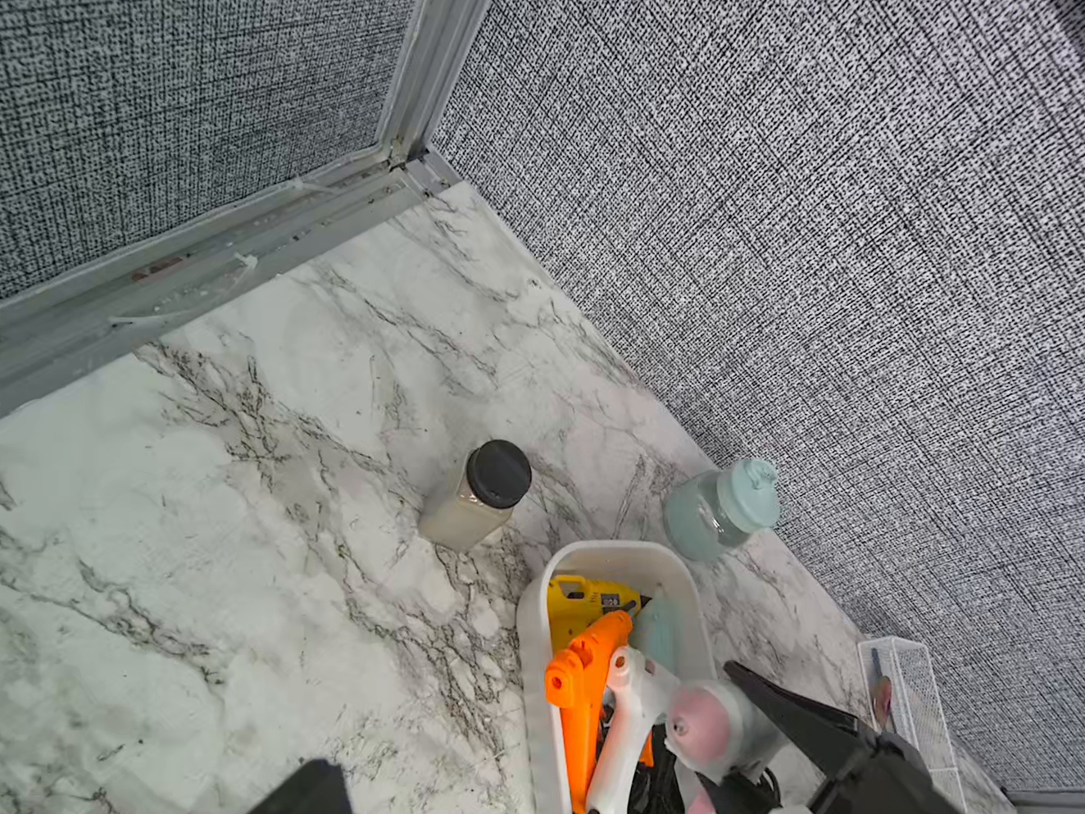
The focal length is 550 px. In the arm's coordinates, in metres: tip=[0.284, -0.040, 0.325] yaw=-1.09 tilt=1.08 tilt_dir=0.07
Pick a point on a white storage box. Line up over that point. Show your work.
White storage box: at (638, 563)
Spot straight below the gripper: (272, 779)
Gap right in the image ≈ 0.246 m
Gap up in the image ≈ 0.157 m
Image right, in the arm's axes = (cos(yaw), sin(yaw)) = (cos(-1.09), sin(-1.09)) = (0.462, -0.887)
Image up, in the arm's axes = (-sin(yaw), cos(yaw)) = (0.887, 0.462)
Move = gap right * image right + gap up * image up = 0.246 * (0.462, -0.887) + 0.157 * (0.887, 0.462) = (0.253, -0.146) m
New position = tip + move = (0.284, -0.040) + (0.253, -0.146) = (0.537, -0.186) m
Distance to move = sqrt(0.253^2 + (-0.146)^2) = 0.292 m
Already lined up (within 0.02 m)? 0.292 >= 0.02, so no
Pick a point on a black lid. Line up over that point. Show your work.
Black lid: at (497, 465)
Spot straight below the gripper: (272, 779)
Gap right in the image ≈ 0.077 m
Gap up in the image ≈ 0.173 m
Image right, in the arm's axes = (cos(yaw), sin(yaw)) = (cos(-1.09), sin(-1.09)) = (0.462, -0.887)
Image up, in the arm's axes = (-sin(yaw), cos(yaw)) = (0.887, 0.462)
Move = gap right * image right + gap up * image up = 0.077 * (0.462, -0.887) + 0.173 * (0.887, 0.462) = (0.189, 0.012) m
New position = tip + move = (0.284, -0.040) + (0.189, 0.012) = (0.473, -0.028) m
Distance to move = sqrt(0.189^2 + 0.012^2) = 0.189 m
Already lined up (within 0.02 m)? 0.189 >= 0.02, so no
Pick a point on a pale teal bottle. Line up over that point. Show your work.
Pale teal bottle: at (720, 506)
Spot straight below the gripper: (272, 779)
Gap right in the image ≈ 0.321 m
Gap up in the image ≈ 0.215 m
Image right, in the arm's axes = (cos(yaw), sin(yaw)) = (cos(-1.09), sin(-1.09)) = (0.462, -0.887)
Image up, in the arm's axes = (-sin(yaw), cos(yaw)) = (0.887, 0.462)
Move = gap right * image right + gap up * image up = 0.321 * (0.462, -0.887) + 0.215 * (0.887, 0.462) = (0.339, -0.185) m
New position = tip + move = (0.284, -0.040) + (0.339, -0.185) = (0.623, -0.225) m
Distance to move = sqrt(0.339^2 + (-0.185)^2) = 0.386 m
Already lined up (within 0.02 m)? 0.386 >= 0.02, so no
